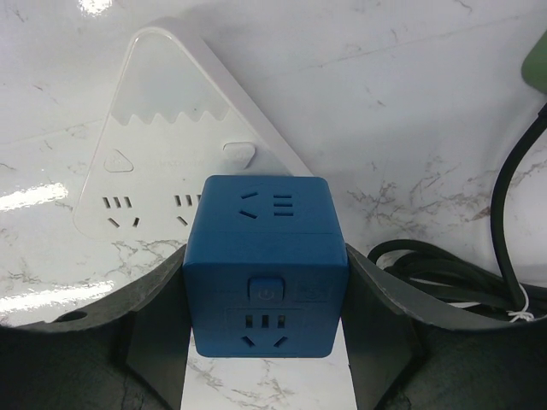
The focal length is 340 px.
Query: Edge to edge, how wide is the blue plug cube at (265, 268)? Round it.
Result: approx. 0.06 m
